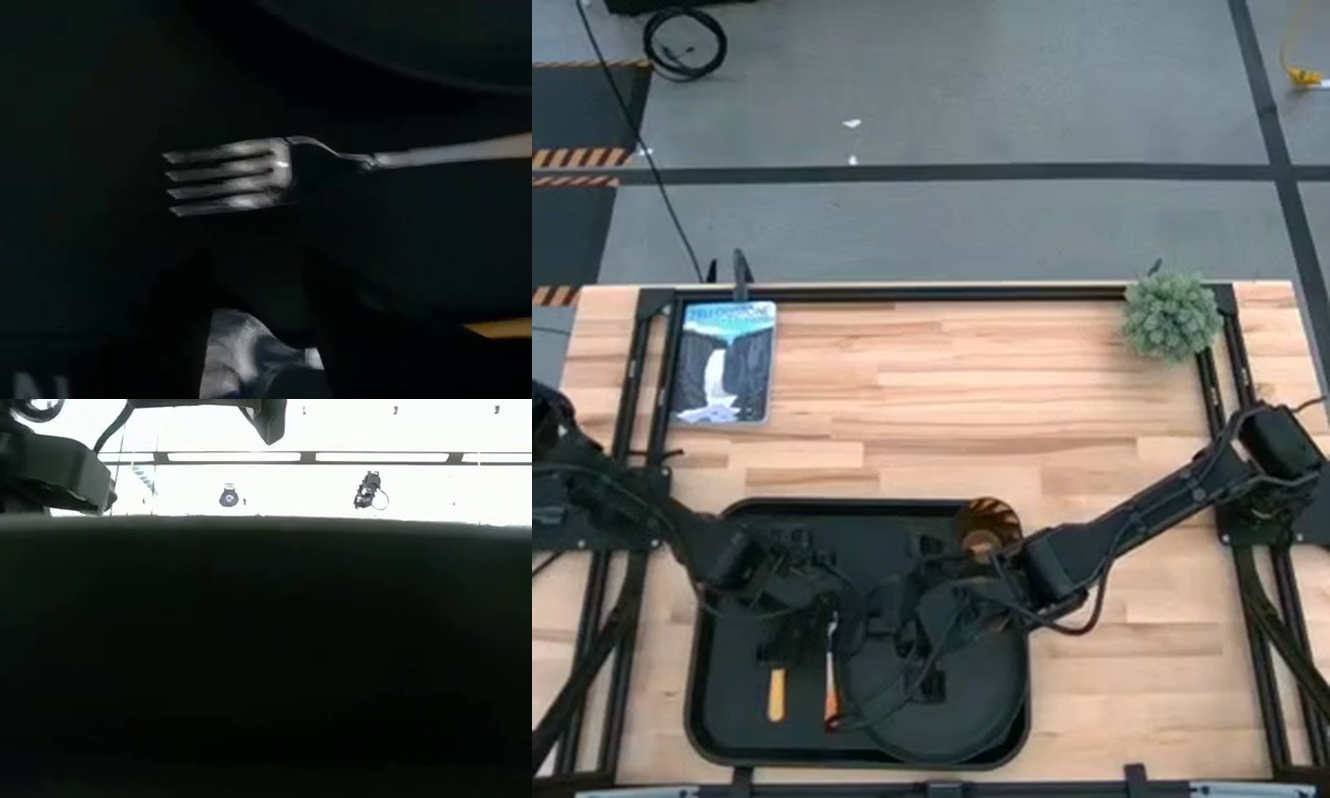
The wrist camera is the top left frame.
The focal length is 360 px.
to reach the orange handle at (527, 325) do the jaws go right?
yes

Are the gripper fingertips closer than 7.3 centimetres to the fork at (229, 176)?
yes

